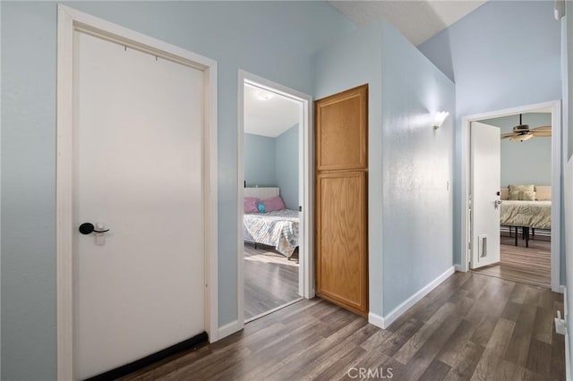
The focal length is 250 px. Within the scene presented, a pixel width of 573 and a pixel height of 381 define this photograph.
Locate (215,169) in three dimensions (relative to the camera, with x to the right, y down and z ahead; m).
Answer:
(-0.54, -0.16, 1.88)

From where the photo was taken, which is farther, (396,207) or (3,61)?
(396,207)

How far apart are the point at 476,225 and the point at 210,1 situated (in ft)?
13.6

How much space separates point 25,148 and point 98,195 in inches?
15.2

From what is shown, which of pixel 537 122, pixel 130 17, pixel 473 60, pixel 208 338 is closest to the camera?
pixel 130 17

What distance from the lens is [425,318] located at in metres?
2.20

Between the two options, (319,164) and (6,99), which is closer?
(6,99)

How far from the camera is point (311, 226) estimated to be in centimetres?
262

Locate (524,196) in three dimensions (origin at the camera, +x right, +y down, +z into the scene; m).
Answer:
(5.74, 0.14, 5.98)

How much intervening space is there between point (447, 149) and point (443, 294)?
178 cm

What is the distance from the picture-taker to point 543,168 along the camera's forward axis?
20.1ft

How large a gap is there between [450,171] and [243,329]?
3.20 m

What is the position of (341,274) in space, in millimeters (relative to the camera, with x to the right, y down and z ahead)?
(530, 806, 2389)

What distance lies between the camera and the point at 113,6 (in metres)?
1.45

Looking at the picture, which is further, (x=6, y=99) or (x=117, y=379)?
(x=117, y=379)

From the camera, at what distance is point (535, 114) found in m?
6.22

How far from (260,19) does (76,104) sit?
5.28 feet

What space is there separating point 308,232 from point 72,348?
193 cm

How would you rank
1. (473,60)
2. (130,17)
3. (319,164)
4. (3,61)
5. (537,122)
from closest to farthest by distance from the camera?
(3,61) < (130,17) < (319,164) < (473,60) < (537,122)

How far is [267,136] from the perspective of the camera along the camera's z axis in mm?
6477

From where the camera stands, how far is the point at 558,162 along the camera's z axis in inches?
110

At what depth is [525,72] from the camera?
3018 mm

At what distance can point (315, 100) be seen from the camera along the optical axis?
2.63 m
